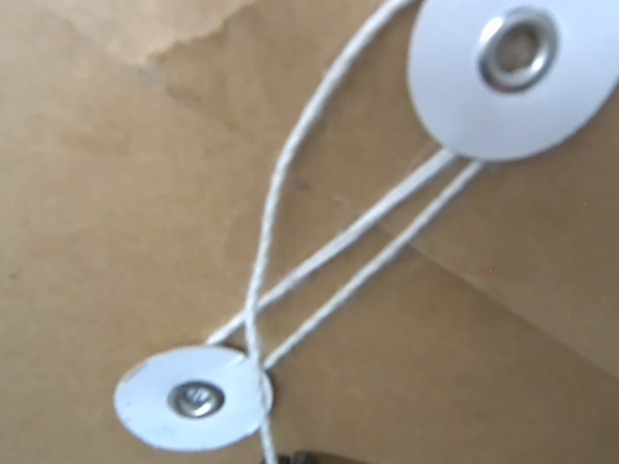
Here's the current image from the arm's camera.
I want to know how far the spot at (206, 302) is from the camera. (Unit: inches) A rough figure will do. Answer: 3 in
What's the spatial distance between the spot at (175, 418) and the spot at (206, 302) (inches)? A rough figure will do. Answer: 1 in
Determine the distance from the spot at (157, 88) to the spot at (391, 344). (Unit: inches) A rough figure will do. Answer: 2 in
